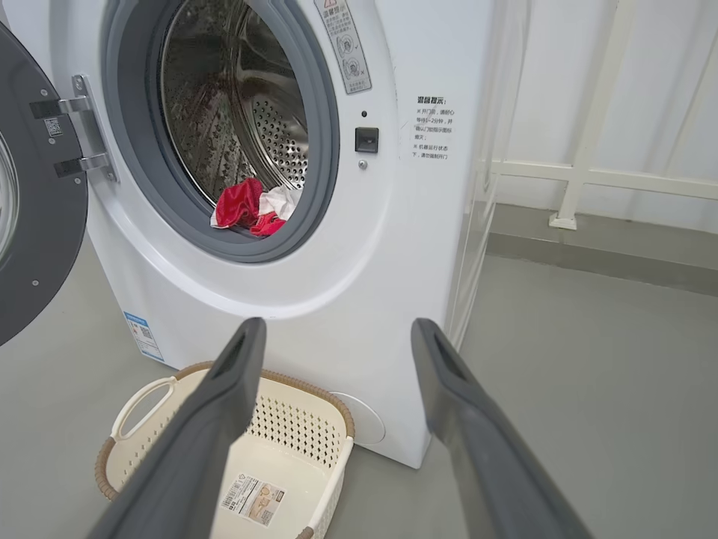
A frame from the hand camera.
1. dist the surface at <446, 320> to the surface at <13, 419>?
0.782 m or so.
2. Please estimate how far the surface at <710, 495> lies from the surface at <686, 138>.
I get 0.843 m.
3. the surface at <208, 332> vs the surface at <446, 320>, which is further away
The surface at <208, 332> is further.
4. Camera-wise, the surface at <686, 138> or the surface at <580, 373>, which is closer?
The surface at <580, 373> is in front.
